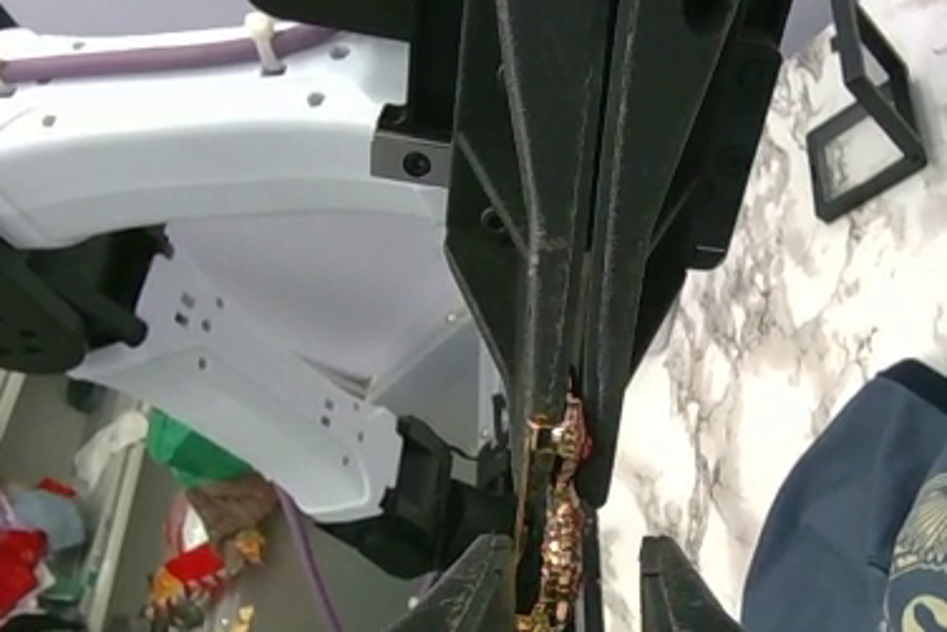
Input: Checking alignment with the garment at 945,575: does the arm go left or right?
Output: right
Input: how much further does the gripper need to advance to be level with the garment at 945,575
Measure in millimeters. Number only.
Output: 115
